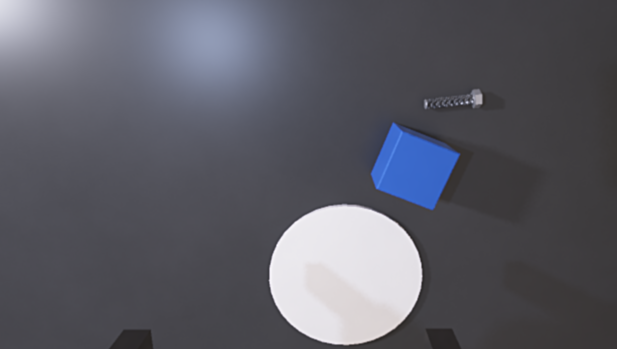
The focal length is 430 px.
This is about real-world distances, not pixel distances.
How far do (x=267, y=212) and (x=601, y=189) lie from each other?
21.3 centimetres

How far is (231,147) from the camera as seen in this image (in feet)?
0.878

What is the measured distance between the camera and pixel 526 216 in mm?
268

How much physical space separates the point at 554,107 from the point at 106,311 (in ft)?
1.051

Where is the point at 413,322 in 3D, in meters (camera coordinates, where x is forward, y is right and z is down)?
(0.292, 0.073, 0.102)

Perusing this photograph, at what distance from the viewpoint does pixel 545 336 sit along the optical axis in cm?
28.9

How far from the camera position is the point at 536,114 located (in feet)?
0.827

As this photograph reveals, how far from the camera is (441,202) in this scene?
0.269m

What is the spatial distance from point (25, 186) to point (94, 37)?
0.106 m

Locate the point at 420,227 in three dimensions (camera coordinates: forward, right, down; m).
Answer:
(0.274, 0.073, 0.034)

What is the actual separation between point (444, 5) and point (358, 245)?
15.3cm

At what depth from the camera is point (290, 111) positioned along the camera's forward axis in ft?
0.853

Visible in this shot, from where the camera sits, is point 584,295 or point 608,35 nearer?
point 608,35

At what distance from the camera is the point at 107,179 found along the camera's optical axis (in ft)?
0.909

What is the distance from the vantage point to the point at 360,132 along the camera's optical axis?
0.856ft

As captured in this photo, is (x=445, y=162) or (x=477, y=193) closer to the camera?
(x=445, y=162)

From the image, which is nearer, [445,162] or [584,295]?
[445,162]
